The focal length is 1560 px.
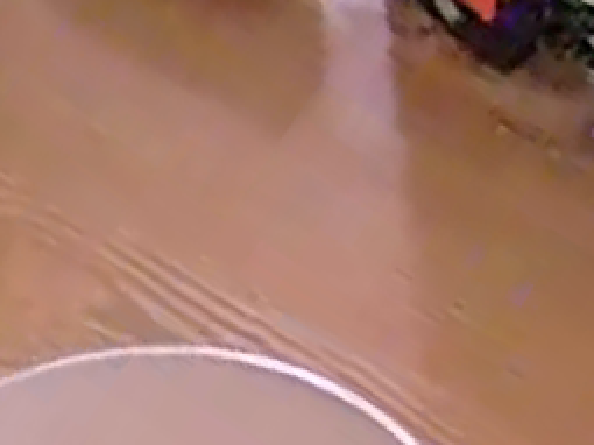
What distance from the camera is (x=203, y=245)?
1.950 ft

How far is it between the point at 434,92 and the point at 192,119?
0.319 ft

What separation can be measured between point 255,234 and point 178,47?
0.098 meters

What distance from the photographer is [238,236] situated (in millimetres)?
598

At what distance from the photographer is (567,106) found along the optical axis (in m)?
0.600

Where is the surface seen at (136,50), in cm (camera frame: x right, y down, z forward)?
(-6.5, -7.0, 65.1)

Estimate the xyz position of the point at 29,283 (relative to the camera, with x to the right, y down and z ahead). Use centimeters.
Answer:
(-9.6, 2.2, 58.4)

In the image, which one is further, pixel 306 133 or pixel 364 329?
pixel 306 133

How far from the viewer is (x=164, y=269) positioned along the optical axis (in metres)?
0.589

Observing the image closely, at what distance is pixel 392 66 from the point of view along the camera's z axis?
25.52 inches

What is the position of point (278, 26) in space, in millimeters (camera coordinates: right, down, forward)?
(-7, -81, 656)

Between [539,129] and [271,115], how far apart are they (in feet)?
0.355

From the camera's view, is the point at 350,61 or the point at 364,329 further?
the point at 350,61

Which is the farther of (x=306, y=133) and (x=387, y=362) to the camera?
(x=306, y=133)

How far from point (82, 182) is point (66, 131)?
0.028 metres

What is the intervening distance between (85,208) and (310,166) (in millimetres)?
88

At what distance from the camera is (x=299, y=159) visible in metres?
0.624

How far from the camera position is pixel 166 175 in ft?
2.019

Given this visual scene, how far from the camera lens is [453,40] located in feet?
2.077

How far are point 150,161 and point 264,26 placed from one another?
0.266 ft

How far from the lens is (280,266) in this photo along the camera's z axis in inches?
23.28
